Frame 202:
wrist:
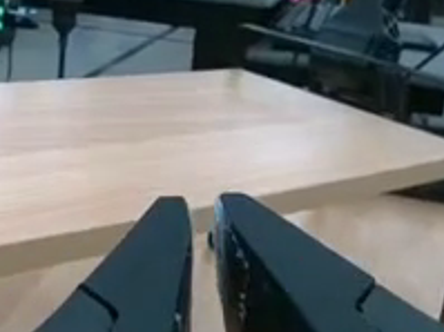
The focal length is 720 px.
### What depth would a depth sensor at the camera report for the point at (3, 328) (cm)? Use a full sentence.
Along the camera's viewing axis, the point at (3, 328) is 44.1 centimeters out.

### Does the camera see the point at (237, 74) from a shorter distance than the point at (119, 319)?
No

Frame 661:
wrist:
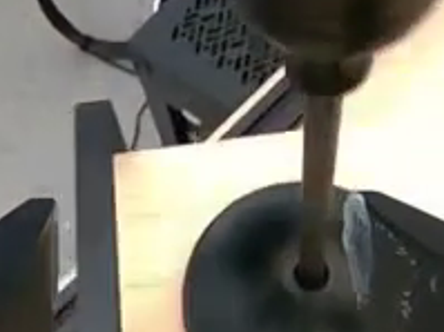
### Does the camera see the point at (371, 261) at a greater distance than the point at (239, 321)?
No

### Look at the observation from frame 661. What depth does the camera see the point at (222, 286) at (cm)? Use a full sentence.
The point at (222, 286) has a depth from the camera of 20.1 centimeters.

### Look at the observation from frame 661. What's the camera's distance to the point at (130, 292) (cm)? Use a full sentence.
Relative to the camera, the point at (130, 292) sits at a depth of 21.3 centimeters.

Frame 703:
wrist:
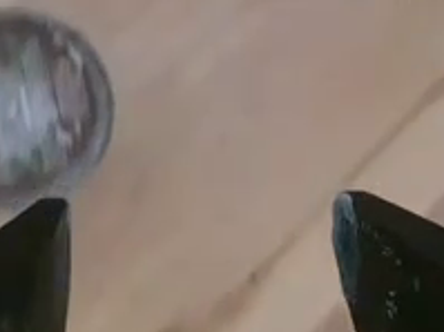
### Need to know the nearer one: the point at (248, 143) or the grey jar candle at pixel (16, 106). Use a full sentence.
Comparing how far the point at (248, 143) and the grey jar candle at pixel (16, 106) are from the camera, the nearer is the grey jar candle at pixel (16, 106).

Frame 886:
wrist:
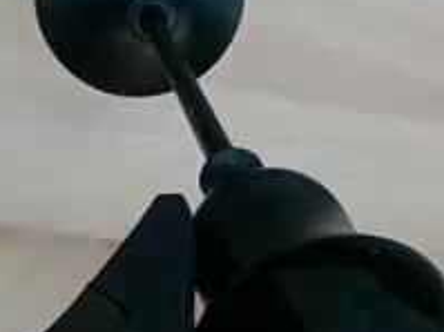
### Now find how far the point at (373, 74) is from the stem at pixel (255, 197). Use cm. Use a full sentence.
Taking depth into account, the stem at pixel (255, 197) and the point at (373, 74) are 29.5 centimeters apart.

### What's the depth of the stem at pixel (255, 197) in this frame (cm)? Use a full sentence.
The camera's distance to the stem at pixel (255, 197) comes out to 10.2 centimeters.

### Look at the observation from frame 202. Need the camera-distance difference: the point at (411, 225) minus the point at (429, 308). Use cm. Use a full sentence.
The depth gap between the point at (429, 308) and the farther point at (411, 225) is 15.0 centimeters.

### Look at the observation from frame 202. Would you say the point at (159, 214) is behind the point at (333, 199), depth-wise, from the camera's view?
No

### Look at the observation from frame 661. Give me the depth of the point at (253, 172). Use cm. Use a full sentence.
The point at (253, 172) has a depth from the camera of 22.7 centimeters.

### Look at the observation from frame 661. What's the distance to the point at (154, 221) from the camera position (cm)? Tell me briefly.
The point at (154, 221) sits 22.2 centimeters from the camera.

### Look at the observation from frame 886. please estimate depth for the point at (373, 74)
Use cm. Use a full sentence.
The distance between the lens and the point at (373, 74) is 38.3 centimeters.

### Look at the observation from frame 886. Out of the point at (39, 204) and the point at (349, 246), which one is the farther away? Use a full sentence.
Of the point at (39, 204) and the point at (349, 246), the one with the larger depth is the point at (39, 204).

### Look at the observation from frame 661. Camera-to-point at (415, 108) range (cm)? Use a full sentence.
Relative to the camera, the point at (415, 108) sits at a depth of 39.6 centimeters.

